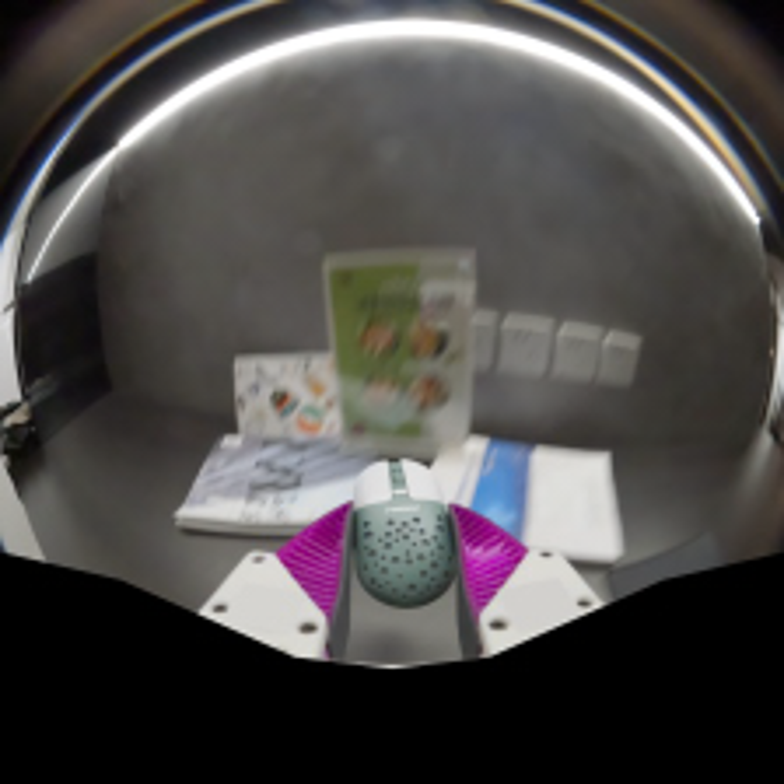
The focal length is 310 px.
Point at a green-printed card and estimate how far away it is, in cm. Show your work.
Pixel: (397, 320)
Edge pixels: (334, 351), (470, 351)
Apparent size = 470 − 334 = 136 px
Real size ≈ 20.4 cm
Depth = focal length × real size ÷ apparent size = 310 × 20.4 ÷ 136 = 46.5 cm
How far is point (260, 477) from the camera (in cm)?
42.3
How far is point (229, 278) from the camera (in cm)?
51.5
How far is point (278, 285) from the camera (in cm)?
50.9
